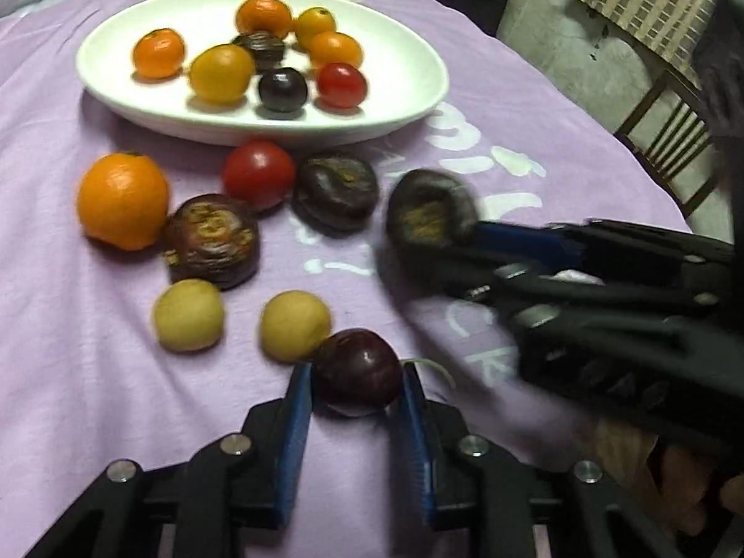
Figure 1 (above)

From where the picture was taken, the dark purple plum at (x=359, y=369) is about 10.7 cm away.
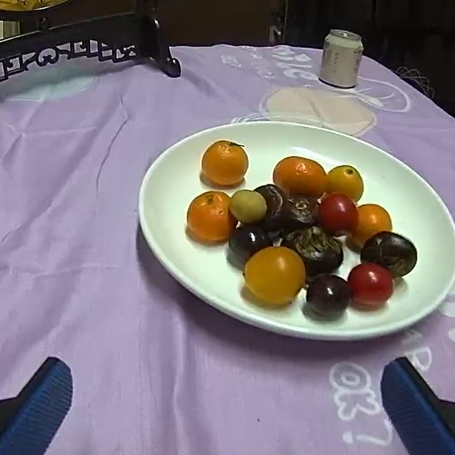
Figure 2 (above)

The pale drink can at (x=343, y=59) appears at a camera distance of 56.0 cm.
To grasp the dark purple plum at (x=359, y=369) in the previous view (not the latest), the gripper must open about 2.7 cm.
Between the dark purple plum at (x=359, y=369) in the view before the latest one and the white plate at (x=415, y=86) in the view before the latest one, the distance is 21.4 cm.
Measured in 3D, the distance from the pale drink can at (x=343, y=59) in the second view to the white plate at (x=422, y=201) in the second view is 34.9 cm.
